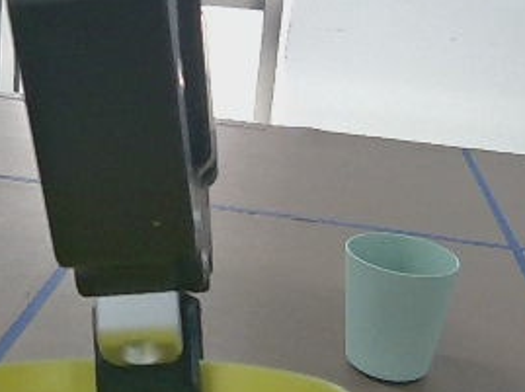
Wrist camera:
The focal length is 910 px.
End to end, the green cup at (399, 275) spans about 10.1cm.
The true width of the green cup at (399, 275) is 6.6cm.
